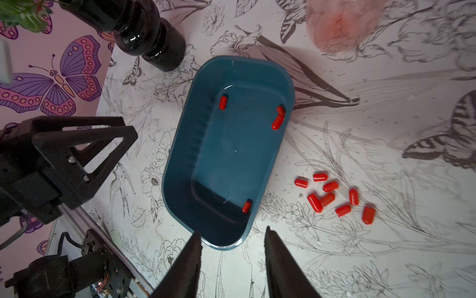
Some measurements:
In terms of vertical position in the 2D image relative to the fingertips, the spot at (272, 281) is further down.
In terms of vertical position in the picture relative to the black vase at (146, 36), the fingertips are further down.
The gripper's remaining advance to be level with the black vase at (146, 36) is 293 mm.
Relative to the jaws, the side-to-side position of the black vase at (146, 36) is 163 mm to the left.
